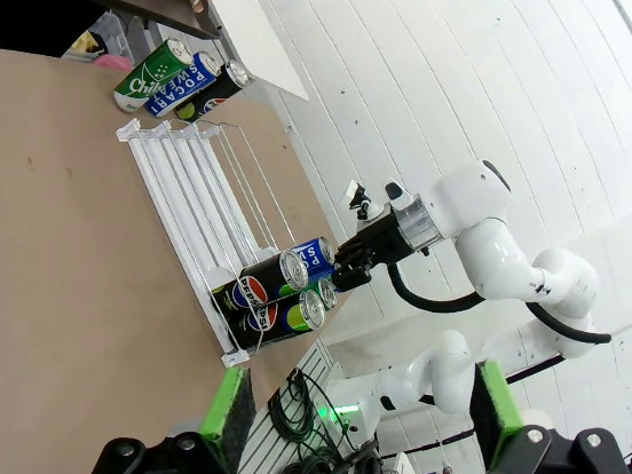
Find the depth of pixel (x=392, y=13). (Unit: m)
1.93
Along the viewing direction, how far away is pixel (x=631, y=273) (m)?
1.72
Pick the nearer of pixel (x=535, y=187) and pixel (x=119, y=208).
pixel (x=119, y=208)
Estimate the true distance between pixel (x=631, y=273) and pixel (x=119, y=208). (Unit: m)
2.28
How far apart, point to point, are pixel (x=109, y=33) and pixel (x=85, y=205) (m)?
2.00
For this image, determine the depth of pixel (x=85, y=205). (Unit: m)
0.45
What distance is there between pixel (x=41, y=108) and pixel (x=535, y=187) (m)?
2.01
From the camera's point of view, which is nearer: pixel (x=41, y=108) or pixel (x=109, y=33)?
pixel (x=41, y=108)
